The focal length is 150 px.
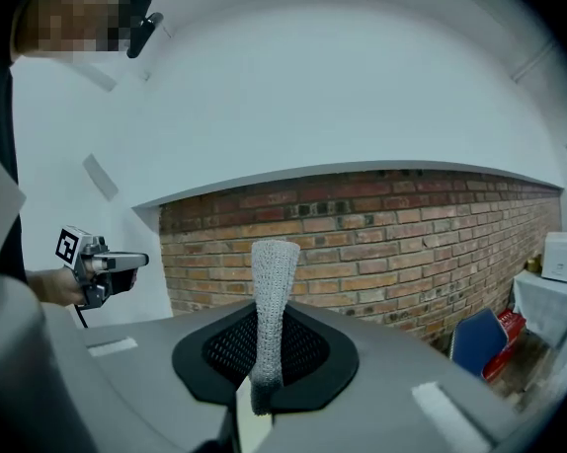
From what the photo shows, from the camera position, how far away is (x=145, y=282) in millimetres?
520

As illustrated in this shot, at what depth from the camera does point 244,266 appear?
0.57 metres

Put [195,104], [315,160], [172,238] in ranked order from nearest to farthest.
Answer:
[315,160] < [195,104] < [172,238]

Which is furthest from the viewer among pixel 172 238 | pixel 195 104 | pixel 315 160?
pixel 172 238

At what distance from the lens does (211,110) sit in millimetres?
433

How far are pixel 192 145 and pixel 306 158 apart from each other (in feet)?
1.34

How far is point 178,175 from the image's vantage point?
0.45 metres

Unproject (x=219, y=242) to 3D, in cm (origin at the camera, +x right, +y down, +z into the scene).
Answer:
(-26.7, 6.6, 58.8)

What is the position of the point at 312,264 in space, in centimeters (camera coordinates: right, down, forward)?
(10.9, 14.2, 53.9)

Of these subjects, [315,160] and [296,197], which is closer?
[315,160]

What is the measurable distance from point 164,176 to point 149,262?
43.9cm

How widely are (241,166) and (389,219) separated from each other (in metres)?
0.55

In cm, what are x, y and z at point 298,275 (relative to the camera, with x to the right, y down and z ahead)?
(5.9, 18.6, 54.5)

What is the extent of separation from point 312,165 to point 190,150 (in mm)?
431

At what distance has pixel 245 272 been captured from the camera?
57.2 centimetres

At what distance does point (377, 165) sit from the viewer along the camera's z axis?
1.346 ft

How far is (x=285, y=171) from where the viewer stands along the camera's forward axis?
16.61 inches

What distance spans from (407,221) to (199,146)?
2.687 feet

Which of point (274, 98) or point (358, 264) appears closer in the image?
point (274, 98)

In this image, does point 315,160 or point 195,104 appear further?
point 195,104

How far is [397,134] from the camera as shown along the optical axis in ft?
1.18

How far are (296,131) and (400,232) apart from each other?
51.5 cm

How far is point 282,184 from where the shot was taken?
55.4 cm
